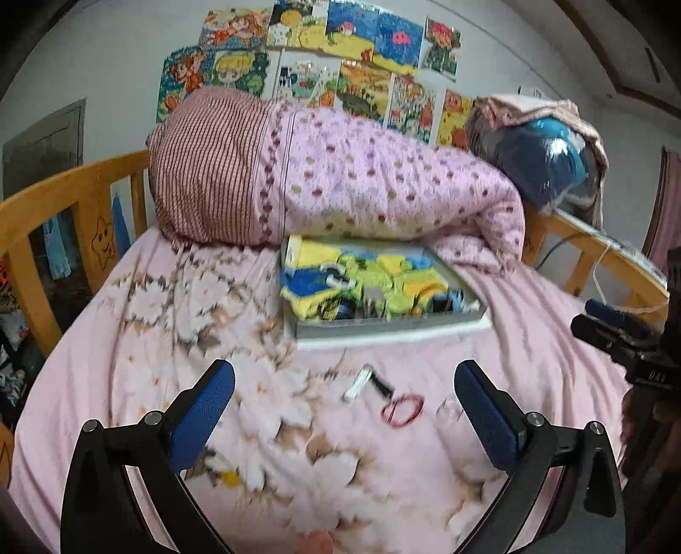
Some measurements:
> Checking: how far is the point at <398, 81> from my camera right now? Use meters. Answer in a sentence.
The point at <398, 81> has a depth from the camera of 0.962m.
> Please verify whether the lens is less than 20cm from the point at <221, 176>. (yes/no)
no
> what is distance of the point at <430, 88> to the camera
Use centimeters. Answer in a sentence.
In this image, the depth of the point at <430, 88> is roughly 101.0cm.
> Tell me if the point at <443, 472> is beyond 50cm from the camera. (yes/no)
no
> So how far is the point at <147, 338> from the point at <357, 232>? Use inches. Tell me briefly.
Straight-line distance, the point at <147, 338> to the point at <357, 232>: 17.0in.
